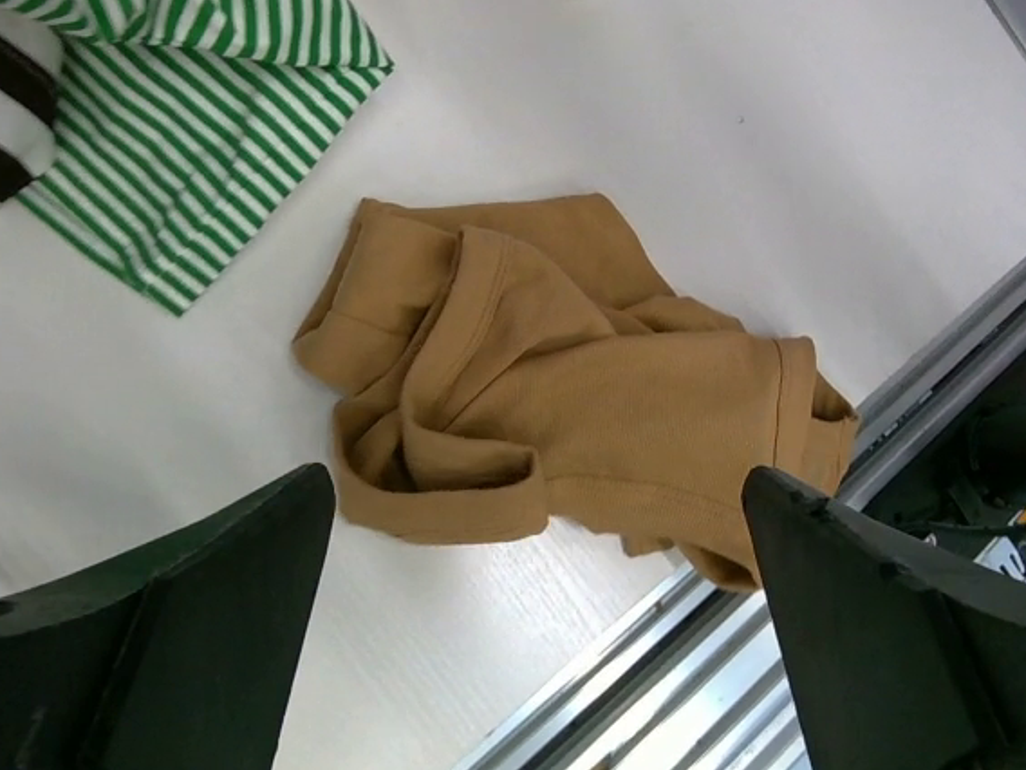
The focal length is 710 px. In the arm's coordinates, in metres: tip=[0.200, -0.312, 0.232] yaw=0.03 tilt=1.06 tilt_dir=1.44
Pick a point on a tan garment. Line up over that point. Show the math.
Tan garment: pixel (517, 364)
Going straight down, the gripper lands at: (441, 502)
Offset right in the image ≈ 0.033 m
Offset up in the image ≈ 0.064 m
Image right, in the arm's axes = (cos(yaw), sin(yaw)) = (cos(0.03), sin(0.03)) = (1.000, 0.030)
Image up, in the arm's axes = (-sin(yaw), cos(yaw)) = (-0.030, 1.000)
Move = offset right × image right + offset up × image up = 0.033 × (1.000, 0.030) + 0.064 × (-0.030, 1.000) = (0.031, 0.065) m
Goal = tip + move = (0.200, -0.312) + (0.031, 0.065) = (0.231, -0.247) m
Length of the move = √(0.031² + 0.065²) = 0.072 m
Lined up before the move (within 0.02 m)? 0.072 ≥ 0.02, so no
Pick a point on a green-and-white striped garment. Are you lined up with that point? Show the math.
Green-and-white striped garment: pixel (215, 73)
Going straight down, the gripper lands at: (441, 502)
Offset right in the image ≈ -0.109 m
Offset up in the image ≈ 0.191 m
Image right, in the arm's axes = (cos(yaw), sin(yaw)) = (cos(0.03), sin(0.03)) = (1.000, 0.030)
Image up, in the arm's axes = (-sin(yaw), cos(yaw)) = (-0.030, 1.000)
Move = offset right × image right + offset up × image up = -0.109 × (1.000, 0.030) + 0.191 × (-0.030, 1.000) = (-0.115, 0.188) m
Goal = tip + move = (0.200, -0.312) + (-0.115, 0.188) = (0.085, -0.124) m
Length of the move = √((-0.115)² + 0.188²) = 0.220 m
Lined up (within 0.02 m)? 0.220 ≥ 0.02, so no
